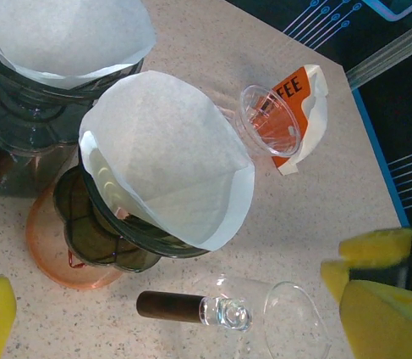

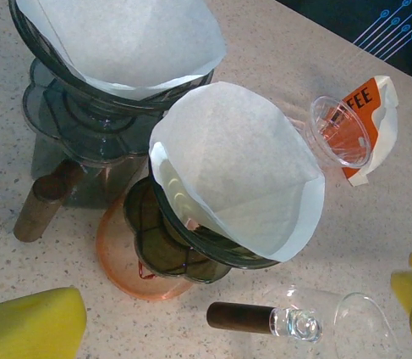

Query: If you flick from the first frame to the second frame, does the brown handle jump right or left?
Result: Right.
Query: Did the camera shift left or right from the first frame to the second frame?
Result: Left.
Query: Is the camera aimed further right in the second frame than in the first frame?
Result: No.
